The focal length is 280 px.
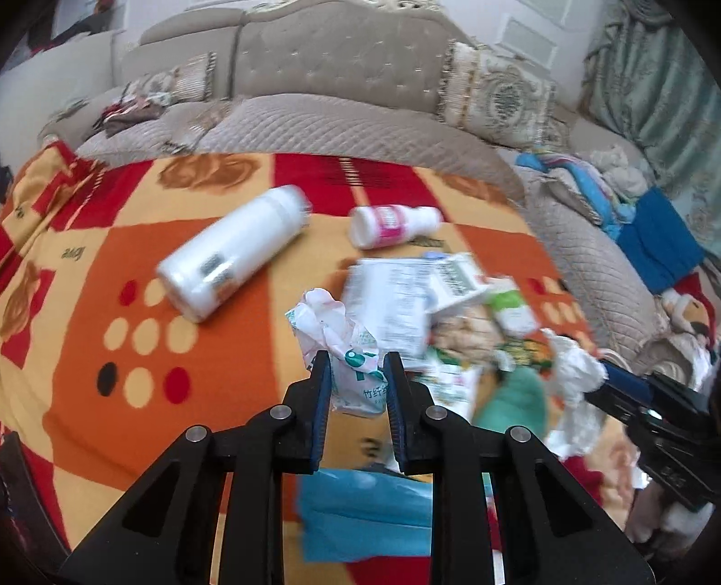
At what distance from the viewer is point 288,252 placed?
0.30 meters

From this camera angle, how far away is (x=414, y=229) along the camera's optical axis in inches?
12.67

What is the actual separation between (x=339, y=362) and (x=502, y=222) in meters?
0.44

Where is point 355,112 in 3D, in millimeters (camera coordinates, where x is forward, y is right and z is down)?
(1005, -21, -762)

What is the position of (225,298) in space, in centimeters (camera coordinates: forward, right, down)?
(22.8, -11.9, 0.5)

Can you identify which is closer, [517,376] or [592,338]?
[517,376]

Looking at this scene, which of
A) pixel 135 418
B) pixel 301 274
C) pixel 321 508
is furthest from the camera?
pixel 301 274

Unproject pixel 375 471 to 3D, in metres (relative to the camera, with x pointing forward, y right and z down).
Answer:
(0.135, 0.009, 0.101)

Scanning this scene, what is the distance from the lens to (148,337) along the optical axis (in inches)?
8.02

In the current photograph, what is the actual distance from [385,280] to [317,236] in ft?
0.41

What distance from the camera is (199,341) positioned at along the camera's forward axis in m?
0.22

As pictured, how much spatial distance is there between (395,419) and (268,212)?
23.2 centimetres

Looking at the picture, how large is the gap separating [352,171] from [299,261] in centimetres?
22.9

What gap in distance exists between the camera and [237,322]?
0.24 meters

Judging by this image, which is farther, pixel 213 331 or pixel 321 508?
pixel 213 331

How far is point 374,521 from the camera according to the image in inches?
4.73

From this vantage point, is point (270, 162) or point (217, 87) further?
point (217, 87)

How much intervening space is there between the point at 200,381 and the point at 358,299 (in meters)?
0.15

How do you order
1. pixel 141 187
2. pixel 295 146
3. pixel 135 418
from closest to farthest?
pixel 135 418 → pixel 141 187 → pixel 295 146

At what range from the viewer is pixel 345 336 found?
11.7cm

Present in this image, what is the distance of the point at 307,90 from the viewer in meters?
1.14

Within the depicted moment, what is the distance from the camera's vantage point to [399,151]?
921 millimetres

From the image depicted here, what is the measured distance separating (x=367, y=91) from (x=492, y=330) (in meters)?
1.42
